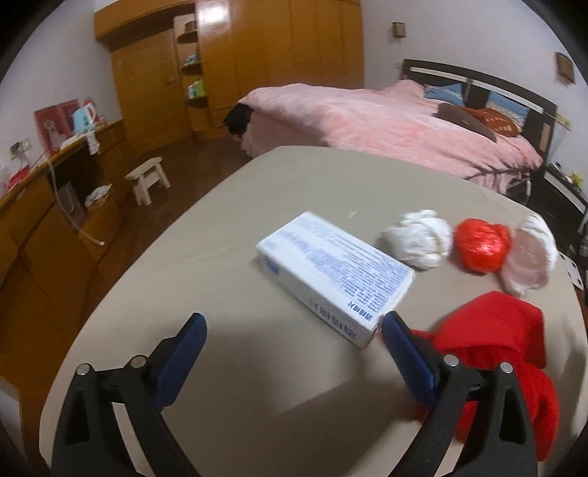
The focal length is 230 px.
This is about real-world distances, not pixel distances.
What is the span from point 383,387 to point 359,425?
28 mm

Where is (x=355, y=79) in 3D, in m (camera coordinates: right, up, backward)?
(0.914, 2.553, -2.563)

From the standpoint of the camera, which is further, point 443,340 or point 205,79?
point 205,79

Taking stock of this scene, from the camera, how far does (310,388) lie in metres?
0.116

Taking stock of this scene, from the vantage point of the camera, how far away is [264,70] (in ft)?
7.024

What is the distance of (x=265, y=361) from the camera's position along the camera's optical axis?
0.131m

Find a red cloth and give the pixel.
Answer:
(493,338)

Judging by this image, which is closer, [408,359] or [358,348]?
[408,359]

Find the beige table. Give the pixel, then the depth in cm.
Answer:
(206, 279), 18.4 cm

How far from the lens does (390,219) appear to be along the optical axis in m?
0.228

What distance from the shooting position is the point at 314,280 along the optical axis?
0.450 ft

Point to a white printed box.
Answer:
(334, 272)

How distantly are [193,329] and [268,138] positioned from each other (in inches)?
44.12

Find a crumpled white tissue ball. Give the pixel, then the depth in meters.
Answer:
[419, 239], 0.158 meters

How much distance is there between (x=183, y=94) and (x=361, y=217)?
326.0cm

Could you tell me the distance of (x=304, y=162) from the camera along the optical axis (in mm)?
352

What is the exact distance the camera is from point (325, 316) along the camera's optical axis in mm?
142

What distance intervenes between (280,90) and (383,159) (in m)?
1.220

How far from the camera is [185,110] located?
96.69 inches

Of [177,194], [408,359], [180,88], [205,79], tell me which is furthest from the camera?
[180,88]

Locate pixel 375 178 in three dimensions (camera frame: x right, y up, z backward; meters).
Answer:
(0.118, 0.105, -0.301)
